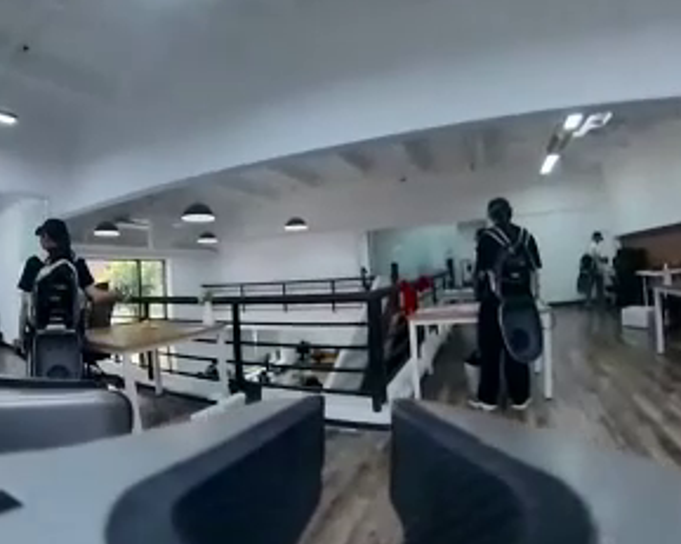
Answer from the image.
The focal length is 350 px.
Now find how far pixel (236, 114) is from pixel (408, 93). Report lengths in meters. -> 1.68
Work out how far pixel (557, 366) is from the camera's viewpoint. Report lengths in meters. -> 3.55
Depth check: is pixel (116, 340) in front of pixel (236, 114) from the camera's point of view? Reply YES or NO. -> YES
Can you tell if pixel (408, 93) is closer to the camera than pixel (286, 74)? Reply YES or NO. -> YES
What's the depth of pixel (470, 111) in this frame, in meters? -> 2.34
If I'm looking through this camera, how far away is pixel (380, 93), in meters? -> 2.60
